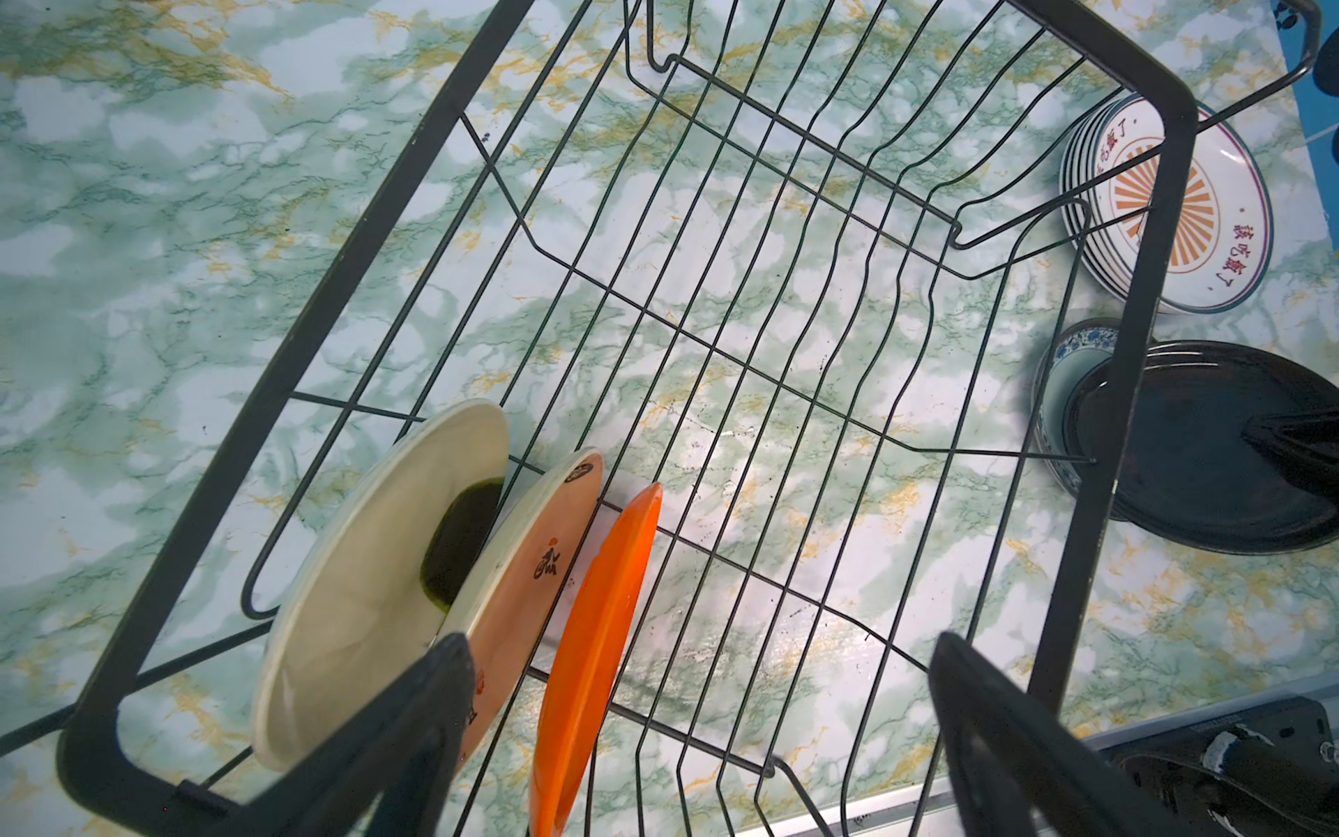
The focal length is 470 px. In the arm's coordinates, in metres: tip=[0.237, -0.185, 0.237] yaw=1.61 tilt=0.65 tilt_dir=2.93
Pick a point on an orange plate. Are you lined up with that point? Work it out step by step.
Orange plate: pixel (602, 623)
Going straight down, the gripper lands at: (644, 554)
Error right in the image ≈ -0.018 m
Error up in the image ≈ -0.018 m
Image right, in the arm's axes = (cos(yaw), sin(yaw)) = (cos(1.61), sin(1.61)) = (-0.039, 0.999)
Image up, in the arm's axes = (-sin(yaw), cos(yaw)) = (-0.999, -0.039)
Move = error right · image right + error up · image up = -0.018 · (-0.039, 0.999) + (-0.018) · (-0.999, -0.039) = (0.019, -0.017) m
Target = tip + move = (0.237, -0.185) + (0.019, -0.017) = (0.256, -0.202) m
Length of the move = √(0.019² + (-0.017)²) = 0.025 m
Lined up (within 0.02 m)? 0.025 ≥ 0.02, so no
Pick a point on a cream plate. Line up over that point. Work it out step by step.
Cream plate: pixel (363, 579)
Going straight down, the gripper lands at: (644, 554)
Error right in the image ≈ -0.114 m
Error up in the image ≈ -0.007 m
Image right, in the arm's axes = (cos(yaw), sin(yaw)) = (cos(1.61), sin(1.61)) = (-0.039, 0.999)
Image up, in the arm's axes = (-sin(yaw), cos(yaw)) = (-0.999, -0.039)
Move = error right · image right + error up · image up = -0.114 · (-0.039, 0.999) + (-0.007) · (-0.999, -0.039) = (0.011, -0.114) m
Target = tip + move = (0.237, -0.185) + (0.011, -0.114) = (0.248, -0.299) m
Length of the move = √(0.011² + (-0.114)²) = 0.115 m
Lined up before moving (within 0.02 m)? 0.115 ≥ 0.02, so no
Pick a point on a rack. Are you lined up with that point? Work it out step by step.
Rack: pixel (1163, 217)
Going straight down, the gripper lands at: (644, 554)
Error right in the image ≈ 0.255 m
Error up in the image ≈ 0.152 m
Image right, in the arm's axes = (cos(yaw), sin(yaw)) = (cos(1.61), sin(1.61)) = (-0.039, 0.999)
Image up, in the arm's axes = (-sin(yaw), cos(yaw)) = (-0.999, -0.039)
Move = error right · image right + error up · image up = 0.255 · (-0.039, 0.999) + 0.152 · (-0.999, -0.039) = (-0.162, 0.249) m
Target = tip + move = (0.237, -0.185) + (-0.162, 0.249) = (0.075, 0.064) m
Length of the move = √((-0.162)² + 0.249²) = 0.297 m
Lined up (within 0.02 m)? 0.297 ≥ 0.02, so no
